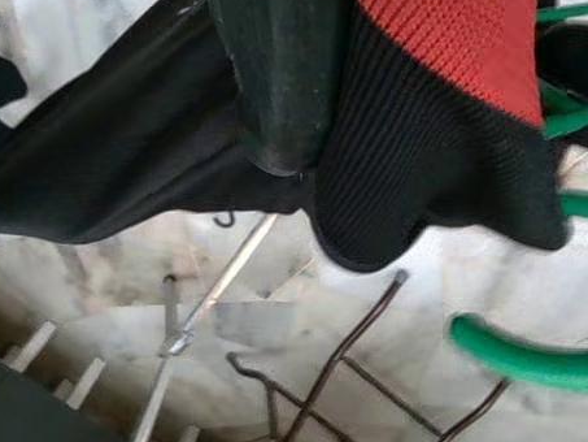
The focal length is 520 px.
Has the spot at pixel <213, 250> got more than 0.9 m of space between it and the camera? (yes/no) Yes.
